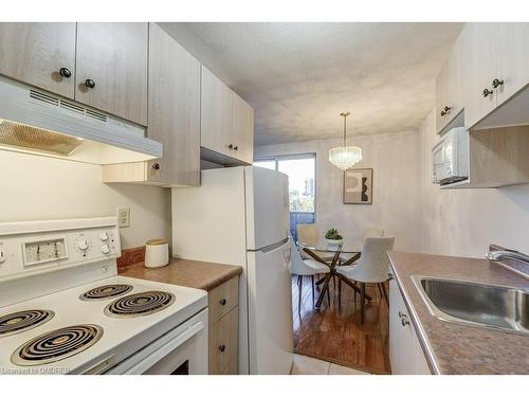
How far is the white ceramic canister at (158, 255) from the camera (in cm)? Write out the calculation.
Edge pixels: (157, 238), (156, 267)
True size ≈ 17.5 cm
Apparent size = √((157 - 156)² + (267 - 238)²) = 29 px
Focal length ≈ 230 px
Depth = focal length × true size / apparent size = 230 × 17.5 / 29 = 138.8 cm
